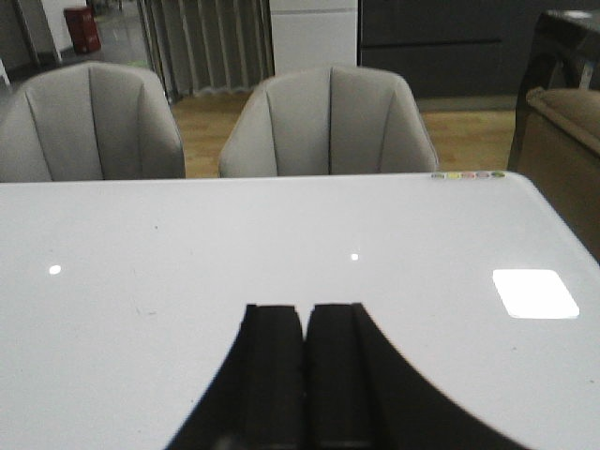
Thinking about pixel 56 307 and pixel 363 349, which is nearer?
pixel 363 349

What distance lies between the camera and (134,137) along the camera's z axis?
1.181 m

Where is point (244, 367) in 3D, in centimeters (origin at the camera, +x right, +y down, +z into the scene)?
(-1.0, 3.0, 9.1)

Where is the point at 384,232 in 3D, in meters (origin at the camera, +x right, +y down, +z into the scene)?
(0.142, 0.030, 0.748)

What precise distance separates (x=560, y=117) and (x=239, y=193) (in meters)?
1.154

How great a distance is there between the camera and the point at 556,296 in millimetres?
606

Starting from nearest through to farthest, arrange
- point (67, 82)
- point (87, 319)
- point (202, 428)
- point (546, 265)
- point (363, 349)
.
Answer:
1. point (202, 428)
2. point (363, 349)
3. point (87, 319)
4. point (546, 265)
5. point (67, 82)

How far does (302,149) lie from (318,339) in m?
0.992

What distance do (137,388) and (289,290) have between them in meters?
0.226

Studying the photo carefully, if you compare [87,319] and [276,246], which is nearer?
[87,319]

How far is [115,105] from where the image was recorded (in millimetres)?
1179

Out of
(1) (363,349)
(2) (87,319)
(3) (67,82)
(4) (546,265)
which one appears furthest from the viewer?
(3) (67,82)

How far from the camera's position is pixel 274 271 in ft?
2.215

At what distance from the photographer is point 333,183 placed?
2.952 feet

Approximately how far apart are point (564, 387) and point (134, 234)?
2.097ft

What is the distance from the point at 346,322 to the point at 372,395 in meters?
0.026

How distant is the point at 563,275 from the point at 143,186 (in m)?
0.743

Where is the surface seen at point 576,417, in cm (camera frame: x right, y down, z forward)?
(27.6, 20.1, 45.9)

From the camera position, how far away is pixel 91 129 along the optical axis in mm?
1216

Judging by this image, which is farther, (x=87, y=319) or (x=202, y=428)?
(x=87, y=319)

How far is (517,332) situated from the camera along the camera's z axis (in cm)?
55.7

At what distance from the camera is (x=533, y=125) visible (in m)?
1.644

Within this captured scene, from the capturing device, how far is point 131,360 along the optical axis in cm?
54.4
